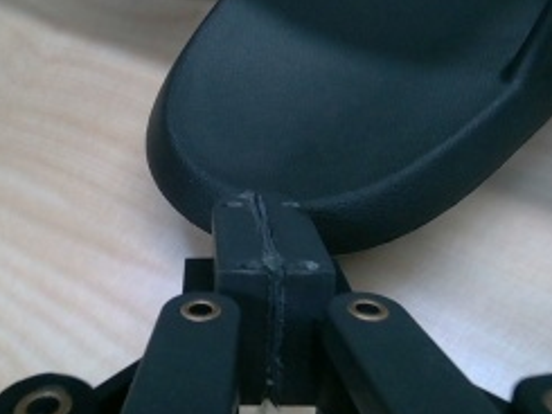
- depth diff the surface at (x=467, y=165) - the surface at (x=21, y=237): -0.050 metres
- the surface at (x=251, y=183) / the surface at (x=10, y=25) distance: 0.164 metres
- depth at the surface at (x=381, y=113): 0.112 metres
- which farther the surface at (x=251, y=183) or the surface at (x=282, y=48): the surface at (x=282, y=48)
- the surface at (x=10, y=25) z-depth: 0.203 metres
